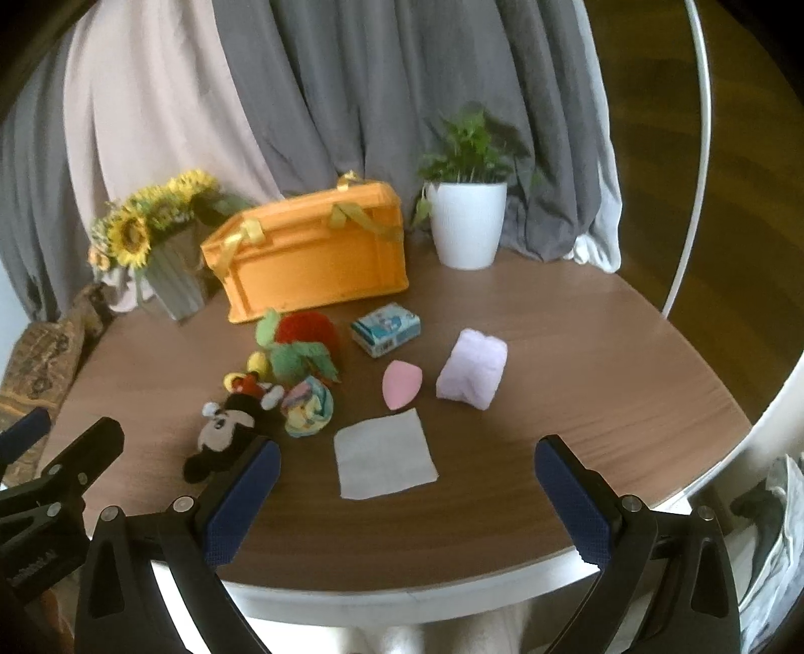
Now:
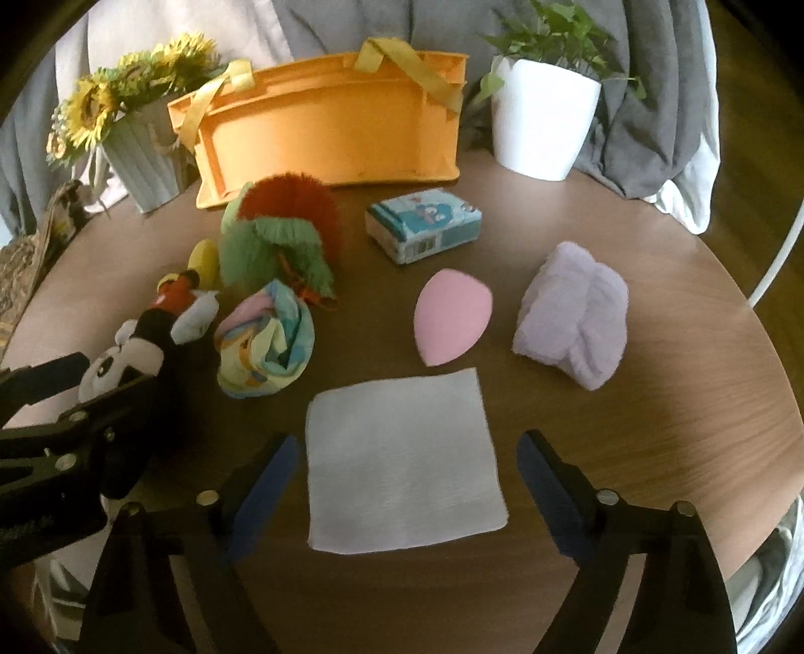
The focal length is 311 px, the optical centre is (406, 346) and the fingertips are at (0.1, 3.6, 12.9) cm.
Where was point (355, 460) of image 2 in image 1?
[360, 457]
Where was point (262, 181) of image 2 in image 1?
[286, 316]
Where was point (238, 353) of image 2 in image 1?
[299, 412]
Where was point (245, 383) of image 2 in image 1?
[303, 426]
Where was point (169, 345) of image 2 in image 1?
[255, 411]
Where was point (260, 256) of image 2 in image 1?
[297, 363]
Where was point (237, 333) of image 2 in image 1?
[296, 403]
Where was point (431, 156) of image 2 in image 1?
[387, 276]
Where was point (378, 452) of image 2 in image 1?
[370, 452]
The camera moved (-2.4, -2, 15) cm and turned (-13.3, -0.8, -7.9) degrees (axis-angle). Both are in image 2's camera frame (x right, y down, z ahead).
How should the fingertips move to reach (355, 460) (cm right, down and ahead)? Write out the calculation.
In image 1: (360, 457)
Lens distortion: small
Without the rotation = (360, 457) rotated by (13.3, 0.8, 7.9) degrees = (357, 374)
Shift in y = 374 - 460 = -86 px
Pixels from centre = 374 - 346 = 28 px
Depth = (focal length * move down - pixels from centre * move ahead) / shift = (311 * (-2) - 28 * 15) / (-86) = (-622 - 420) / (-86) = -1042 / (-86) = 12.1 cm
Right of the camera ≈ -2.1 cm
Down from the camera ≈ 4.7 cm
Offset = (right, down, depth) - fingertips = (-2.1, 4.7, 12.1) - (0.1, 3.6, 12.9) = (-2.2, 1.1, -0.8) cm
Is that point where the fingertips would close? maybe
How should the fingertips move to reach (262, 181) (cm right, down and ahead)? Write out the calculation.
In image 1: (286, 316)
Lens distortion: too large to triangulate
Depth ≈ 16.3 cm
Right of the camera ≈ -9.3 cm
Down from the camera ≈ -10.6 cm
Offset = (right, down, depth) - fingertips = (-9.3, -10.6, 16.3) - (0.1, 3.6, 12.9) = (-9.4, -14.2, 3.4) cm
Is that point where the fingertips would close? no
